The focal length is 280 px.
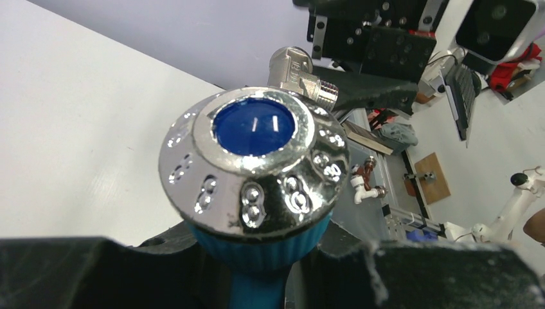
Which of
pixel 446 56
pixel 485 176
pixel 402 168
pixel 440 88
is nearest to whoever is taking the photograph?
pixel 446 56

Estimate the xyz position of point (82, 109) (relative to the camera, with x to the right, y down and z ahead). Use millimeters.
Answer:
(-388, -97, 553)

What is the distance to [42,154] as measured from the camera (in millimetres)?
471

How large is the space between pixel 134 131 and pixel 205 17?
0.341m

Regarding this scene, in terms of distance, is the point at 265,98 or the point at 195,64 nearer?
the point at 265,98

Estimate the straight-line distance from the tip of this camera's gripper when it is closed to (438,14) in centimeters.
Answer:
18.7

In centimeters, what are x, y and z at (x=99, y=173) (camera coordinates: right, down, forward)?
(-32.0, 2.9, 50.1)

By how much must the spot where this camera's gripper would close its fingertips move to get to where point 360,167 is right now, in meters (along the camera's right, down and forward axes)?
(0.271, 0.013, 0.727)

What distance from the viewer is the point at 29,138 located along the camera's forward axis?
475 mm

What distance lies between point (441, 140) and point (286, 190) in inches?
113.70

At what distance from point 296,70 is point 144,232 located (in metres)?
0.450

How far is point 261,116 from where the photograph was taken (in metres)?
0.063

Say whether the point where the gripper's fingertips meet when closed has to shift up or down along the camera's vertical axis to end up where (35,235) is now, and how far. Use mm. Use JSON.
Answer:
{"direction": "down", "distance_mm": 98}

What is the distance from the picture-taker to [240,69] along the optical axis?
0.815 m

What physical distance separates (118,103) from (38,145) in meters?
0.172

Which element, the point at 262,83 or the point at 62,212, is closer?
the point at 62,212

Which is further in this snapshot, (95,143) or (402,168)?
(402,168)

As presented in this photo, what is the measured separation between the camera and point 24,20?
0.596 m

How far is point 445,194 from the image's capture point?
7.630 feet

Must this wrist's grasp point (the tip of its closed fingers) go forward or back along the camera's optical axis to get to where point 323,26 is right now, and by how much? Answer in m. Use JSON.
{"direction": "forward", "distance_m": 0.081}

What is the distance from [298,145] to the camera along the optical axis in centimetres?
5.8

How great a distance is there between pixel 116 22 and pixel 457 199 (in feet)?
8.207

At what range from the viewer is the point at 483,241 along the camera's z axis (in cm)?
85.9

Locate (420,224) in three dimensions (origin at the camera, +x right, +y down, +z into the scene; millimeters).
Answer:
(466, 217, 895)

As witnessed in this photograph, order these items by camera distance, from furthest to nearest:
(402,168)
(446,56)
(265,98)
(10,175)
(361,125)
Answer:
(402,168), (361,125), (446,56), (10,175), (265,98)

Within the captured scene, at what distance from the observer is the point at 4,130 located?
46.2 centimetres

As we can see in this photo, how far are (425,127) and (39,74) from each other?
289.5 centimetres
